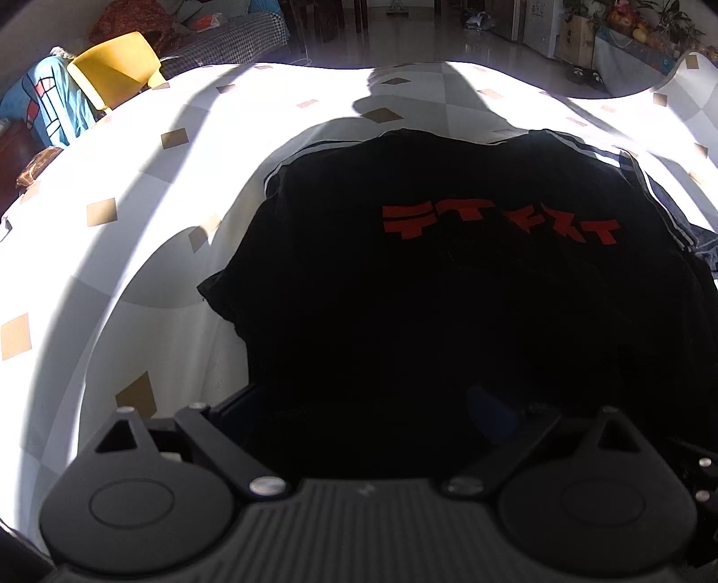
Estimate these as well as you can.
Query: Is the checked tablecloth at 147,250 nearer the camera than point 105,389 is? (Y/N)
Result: N
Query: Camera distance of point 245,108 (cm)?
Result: 47.6 centimeters.
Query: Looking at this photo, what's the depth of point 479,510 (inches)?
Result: About 2.1 inches from the camera.
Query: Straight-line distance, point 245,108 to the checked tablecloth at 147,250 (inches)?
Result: Roughly 12.9 inches in a straight line.
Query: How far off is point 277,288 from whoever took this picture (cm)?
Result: About 18.9 centimeters from the camera.
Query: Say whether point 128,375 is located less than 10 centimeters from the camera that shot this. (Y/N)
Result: N
